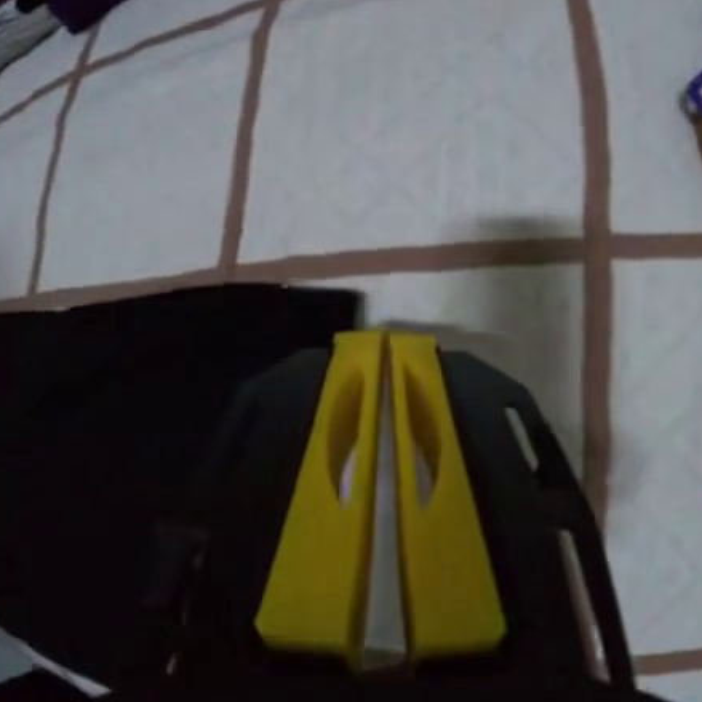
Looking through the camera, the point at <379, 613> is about 10 inches away.
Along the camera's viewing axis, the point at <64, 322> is 15 inches out.
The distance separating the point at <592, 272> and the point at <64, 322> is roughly 18 inches.
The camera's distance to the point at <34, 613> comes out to 15 inches.
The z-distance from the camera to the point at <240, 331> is 13 inches.
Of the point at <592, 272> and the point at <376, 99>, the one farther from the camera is the point at <376, 99>.
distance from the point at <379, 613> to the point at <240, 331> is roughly 9 inches
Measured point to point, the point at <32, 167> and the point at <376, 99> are 17 inches apart.
